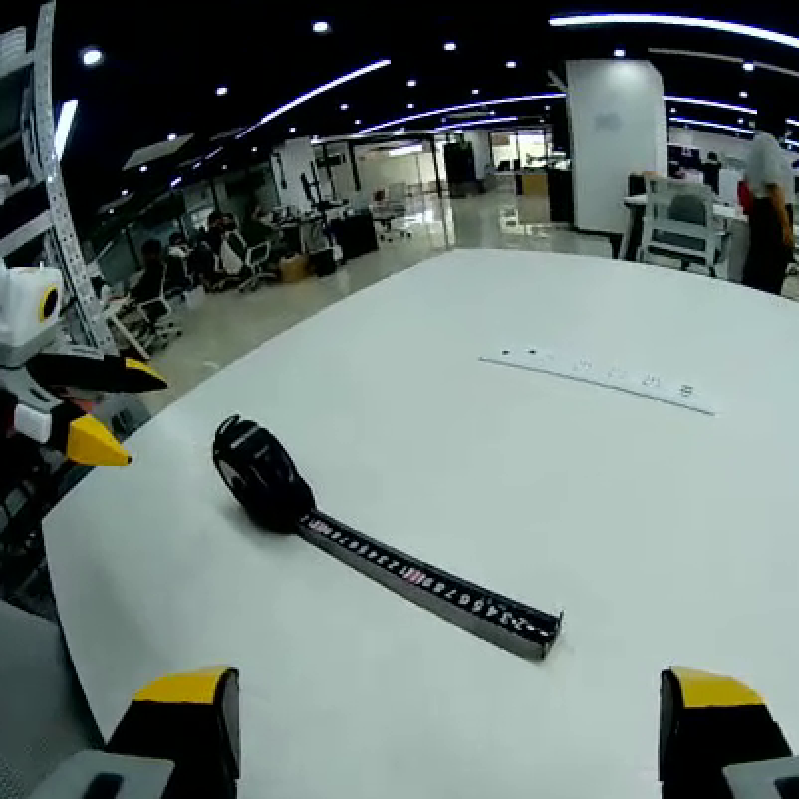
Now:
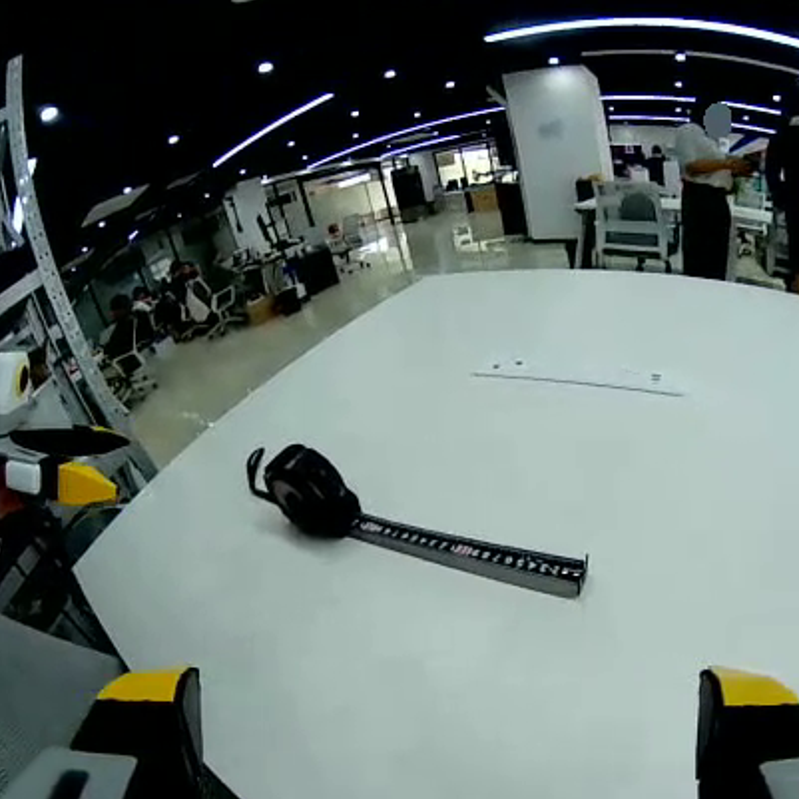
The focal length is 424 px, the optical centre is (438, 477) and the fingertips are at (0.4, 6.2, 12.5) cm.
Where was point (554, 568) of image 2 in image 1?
[519, 621]
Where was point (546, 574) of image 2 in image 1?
[507, 627]
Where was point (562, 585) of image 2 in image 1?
[524, 643]
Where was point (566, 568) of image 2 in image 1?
[533, 623]
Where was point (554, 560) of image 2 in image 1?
[521, 610]
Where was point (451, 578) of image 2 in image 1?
[396, 603]
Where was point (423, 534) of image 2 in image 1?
[373, 547]
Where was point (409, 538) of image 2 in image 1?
[357, 549]
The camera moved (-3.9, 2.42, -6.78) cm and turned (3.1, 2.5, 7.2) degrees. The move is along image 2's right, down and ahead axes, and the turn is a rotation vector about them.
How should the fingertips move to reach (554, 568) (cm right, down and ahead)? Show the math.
Match in image 1: (519, 621)
Lens distortion: small
With the camera's turn undone = (519, 621) rotated by (-3.1, -2.5, -7.2) degrees = (520, 635)
Parallax in y = 635 - 568 = 67 px
Pixels from centre = 635 - 477 = 158 px
Depth = (focal length * move down - pixels from centre * move ahead) / parallax = (424 * 2.42 - 158 * (-6.78)) / 67 = (1026.08 - (-1071.24)) / 67 = 2097.32 / 67 = 31.3 cm
Right of the camera ≈ 8.9 cm
Down from the camera ≈ 7.0 cm
From the fingertips = (right, down, depth) - fingertips = (8.9, 7.0, 31.3) - (0.4, 6.2, 12.5) = (8.5, 0.8, 18.8) cm
Between the fingers? no
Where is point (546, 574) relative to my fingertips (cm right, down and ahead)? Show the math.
Match in image 1: (507, 627)
Lens distortion: small
With the camera's turn undone = (507, 627) rotated by (-3.1, -2.5, -7.2) degrees = (509, 643)
Parallax in y = 643 - 574 = 69 px
Pixels from centre = 643 - 477 = 166 px
Depth = (focal length * move down - pixels from centre * move ahead) / parallax = (424 * 2.42 - 166 * (-6.78)) / 69 = (1026.08 - (-1125.48)) / 69 = 2151.56 / 69 = 31.2 cm
Right of the camera ≈ 8.3 cm
Down from the camera ≈ 7.5 cm
From the fingertips = (right, down, depth) - fingertips = (8.3, 7.5, 31.2) - (0.4, 6.2, 12.5) = (7.9, 1.3, 18.7) cm
Between the fingers? no
